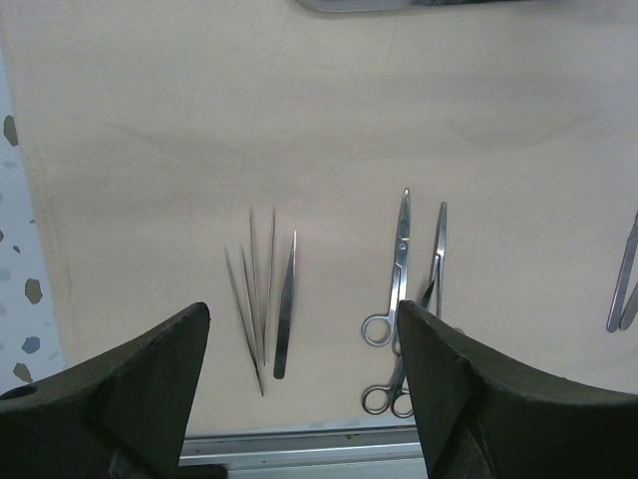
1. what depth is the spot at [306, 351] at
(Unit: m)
roughly 0.334 m
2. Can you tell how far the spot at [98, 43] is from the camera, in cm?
roughly 26.4 cm
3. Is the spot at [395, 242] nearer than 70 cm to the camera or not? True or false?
true
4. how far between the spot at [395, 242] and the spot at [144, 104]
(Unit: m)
roughly 0.217 m
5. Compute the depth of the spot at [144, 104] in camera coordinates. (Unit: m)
roughly 0.276 m
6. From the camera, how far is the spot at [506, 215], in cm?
roughly 33.0 cm
